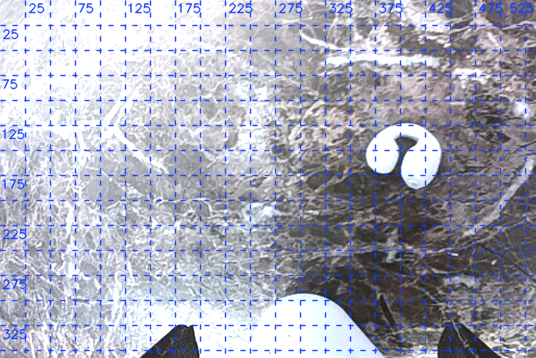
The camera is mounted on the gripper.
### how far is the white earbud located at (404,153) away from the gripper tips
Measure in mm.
76 millimeters.

